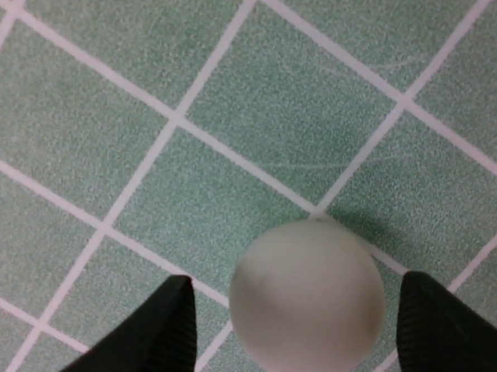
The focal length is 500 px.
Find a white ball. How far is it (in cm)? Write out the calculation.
Location: (306, 292)
Edges: (229, 296), (384, 296)
Span in pixels = 384 - 229 = 155 px
Real span ≈ 3.7 cm
Distance = focal length * real span / span in pixels = 500 * 3.7 / 155 = 11.9 cm
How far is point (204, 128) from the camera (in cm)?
13.9
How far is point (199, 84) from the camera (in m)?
0.135
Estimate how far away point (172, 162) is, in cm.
14.1
